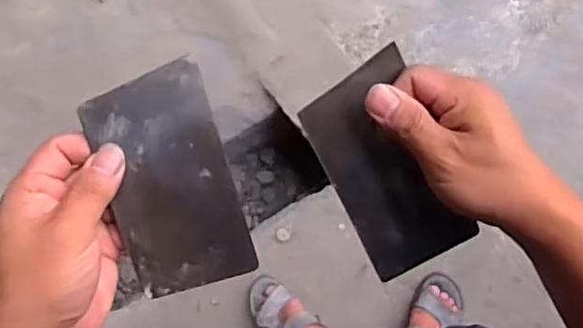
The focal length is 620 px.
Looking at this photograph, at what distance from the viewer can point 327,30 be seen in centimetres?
146.3

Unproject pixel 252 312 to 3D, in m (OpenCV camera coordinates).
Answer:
(-0.087, 0.332, 1.387)

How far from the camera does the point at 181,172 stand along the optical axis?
37.1cm

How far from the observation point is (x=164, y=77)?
358 mm

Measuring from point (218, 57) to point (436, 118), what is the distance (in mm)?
1154

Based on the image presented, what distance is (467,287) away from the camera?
1.322 metres

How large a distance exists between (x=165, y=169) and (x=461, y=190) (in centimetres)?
17.2

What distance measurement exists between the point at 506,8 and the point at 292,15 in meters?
0.522

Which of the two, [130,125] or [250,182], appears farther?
[250,182]

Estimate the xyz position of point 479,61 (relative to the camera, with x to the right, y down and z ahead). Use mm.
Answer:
(440, -240, 1444)

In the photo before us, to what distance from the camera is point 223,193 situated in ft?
1.239

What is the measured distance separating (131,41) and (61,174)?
51.13 inches

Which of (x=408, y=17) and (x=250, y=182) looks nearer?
(x=408, y=17)

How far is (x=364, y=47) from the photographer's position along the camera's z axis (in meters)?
1.436

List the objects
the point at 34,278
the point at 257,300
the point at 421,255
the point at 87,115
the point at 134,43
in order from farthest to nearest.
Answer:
the point at 134,43 → the point at 257,300 → the point at 421,255 → the point at 87,115 → the point at 34,278

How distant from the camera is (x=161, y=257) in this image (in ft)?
1.264

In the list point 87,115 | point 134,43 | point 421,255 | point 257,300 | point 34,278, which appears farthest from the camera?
point 134,43

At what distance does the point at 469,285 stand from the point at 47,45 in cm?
119.0

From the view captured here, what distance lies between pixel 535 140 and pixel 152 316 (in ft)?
3.317

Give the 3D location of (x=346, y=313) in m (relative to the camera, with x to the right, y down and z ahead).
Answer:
(0.124, 0.340, 1.405)

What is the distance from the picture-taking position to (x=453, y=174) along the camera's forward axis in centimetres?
34.3

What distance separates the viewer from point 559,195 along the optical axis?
34.6 cm
